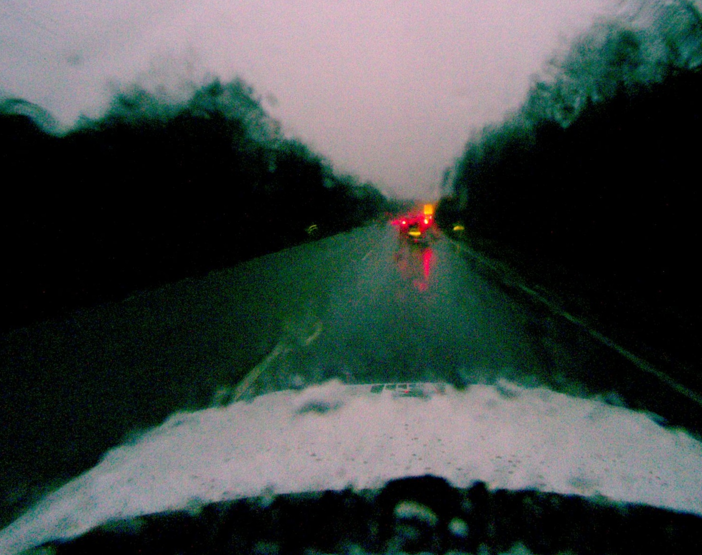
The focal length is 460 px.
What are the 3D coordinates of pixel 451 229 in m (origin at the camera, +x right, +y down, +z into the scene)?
(6.53, -3.01, 28.32)

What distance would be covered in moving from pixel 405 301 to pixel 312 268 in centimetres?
559

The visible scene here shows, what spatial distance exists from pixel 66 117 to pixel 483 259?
656 inches

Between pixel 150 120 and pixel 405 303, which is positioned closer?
pixel 405 303

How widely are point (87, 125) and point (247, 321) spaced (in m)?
15.6

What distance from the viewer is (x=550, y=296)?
8.06 m

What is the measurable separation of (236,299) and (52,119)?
11237 millimetres

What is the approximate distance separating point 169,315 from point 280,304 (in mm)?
1685

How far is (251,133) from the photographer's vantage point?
3104 centimetres

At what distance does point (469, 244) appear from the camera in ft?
71.2

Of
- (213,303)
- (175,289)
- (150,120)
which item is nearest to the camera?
(213,303)

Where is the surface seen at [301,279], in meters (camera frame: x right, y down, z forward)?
(-1.07, 0.02, 10.86)

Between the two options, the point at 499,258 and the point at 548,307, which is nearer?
the point at 548,307

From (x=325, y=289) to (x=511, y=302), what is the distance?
12.7 feet

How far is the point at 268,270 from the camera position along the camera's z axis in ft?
42.5

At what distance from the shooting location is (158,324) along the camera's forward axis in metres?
7.06

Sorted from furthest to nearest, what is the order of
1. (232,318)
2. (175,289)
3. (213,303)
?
(175,289)
(213,303)
(232,318)

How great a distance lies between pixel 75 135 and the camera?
17118 millimetres

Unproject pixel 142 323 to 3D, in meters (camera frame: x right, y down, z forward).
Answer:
(-2.94, 0.60, 7.11)

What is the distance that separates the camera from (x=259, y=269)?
13.1m

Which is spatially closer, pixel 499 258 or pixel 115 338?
pixel 115 338

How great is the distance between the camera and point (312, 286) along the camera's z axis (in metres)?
9.87

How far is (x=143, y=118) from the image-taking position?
20181 mm
